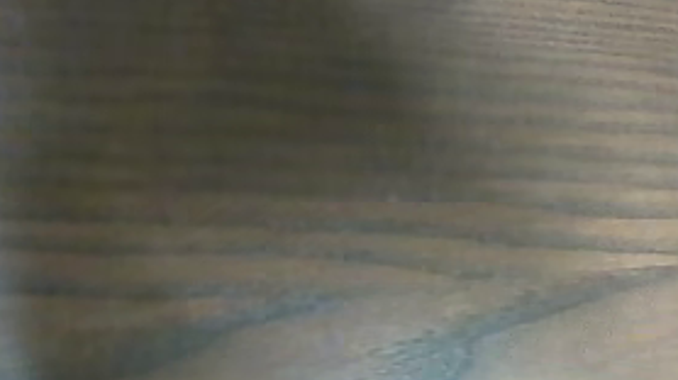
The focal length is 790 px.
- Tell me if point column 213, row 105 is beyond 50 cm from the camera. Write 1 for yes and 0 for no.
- 0
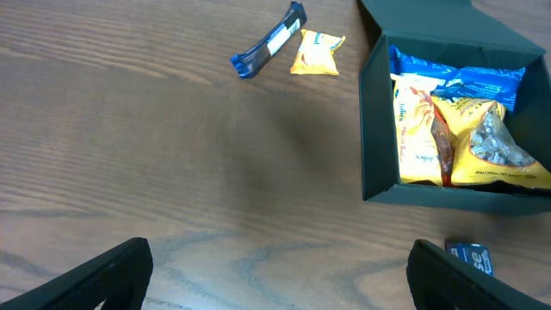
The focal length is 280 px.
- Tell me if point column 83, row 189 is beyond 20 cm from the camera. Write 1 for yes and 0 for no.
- 1
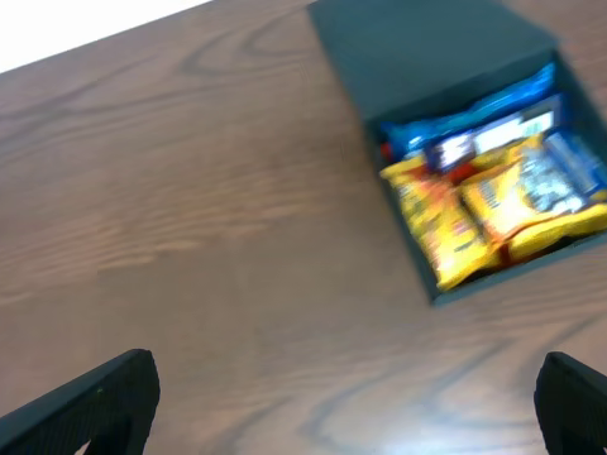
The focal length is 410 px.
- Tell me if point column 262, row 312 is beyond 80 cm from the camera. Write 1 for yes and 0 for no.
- 0
